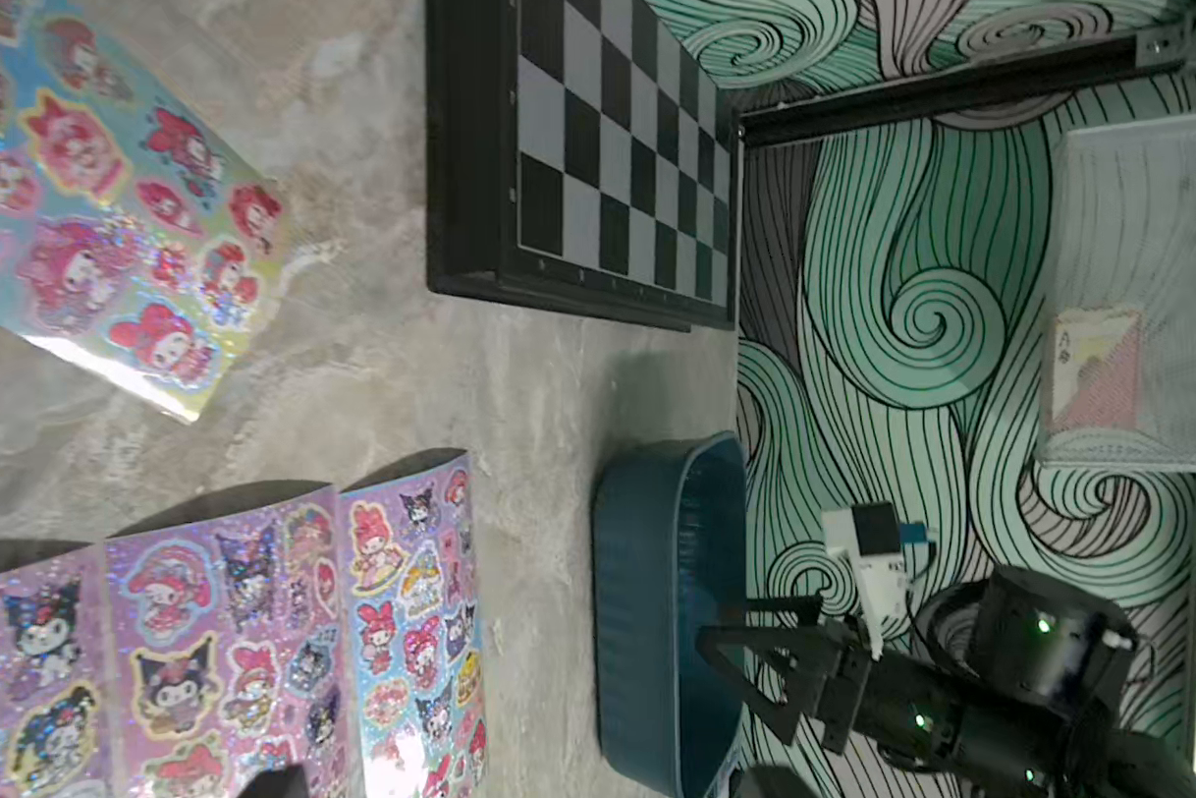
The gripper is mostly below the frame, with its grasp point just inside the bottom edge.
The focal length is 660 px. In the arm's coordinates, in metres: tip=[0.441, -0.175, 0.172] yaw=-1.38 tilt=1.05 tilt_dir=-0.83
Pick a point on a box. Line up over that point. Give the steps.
Box: at (657, 623)
Where the gripper would land: (52, 613)
Offset right in the image ~ 0.320 m
Offset up in the image ~ -0.073 m
Image right, in the arm's axes = (cos(yaw), sin(yaw)) = (cos(-1.38), sin(-1.38)) = (0.190, -0.982)
Image up, in the arm's axes = (-sin(yaw), cos(yaw)) = (0.982, 0.190)
Move = offset right * image right + offset up * image up = 0.320 * (0.190, -0.982) + (-0.073) * (0.982, 0.190) = (-0.011, -0.328) m
Goal = tip + move = (0.441, -0.175) + (-0.011, -0.328) = (0.430, -0.503) m
Length of the move = sqrt((-0.011)**2 + (-0.328)**2) = 0.328 m
Already lined up (within 0.02 m)? 0.328 >= 0.02, so no
